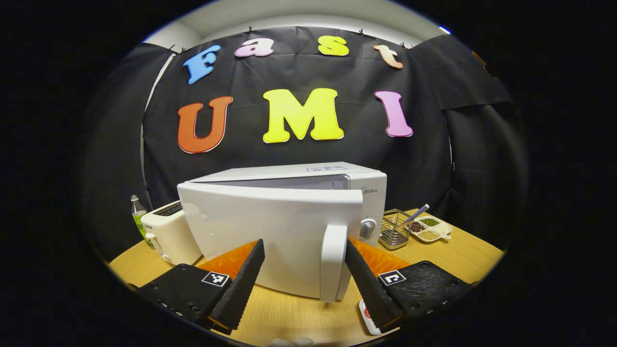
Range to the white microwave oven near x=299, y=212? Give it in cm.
13.9 centimeters

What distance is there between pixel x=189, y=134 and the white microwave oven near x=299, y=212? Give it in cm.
68.3 centimeters

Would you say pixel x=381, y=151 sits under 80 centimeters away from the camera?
Yes

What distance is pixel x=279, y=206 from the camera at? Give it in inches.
5.6 inches

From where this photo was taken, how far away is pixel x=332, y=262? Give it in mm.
110 millimeters

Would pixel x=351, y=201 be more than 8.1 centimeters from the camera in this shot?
Yes

